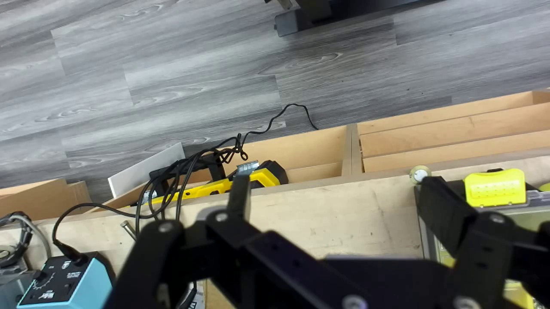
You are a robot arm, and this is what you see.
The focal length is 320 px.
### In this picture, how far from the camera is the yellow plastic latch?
29 cm

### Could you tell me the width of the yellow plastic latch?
3 cm

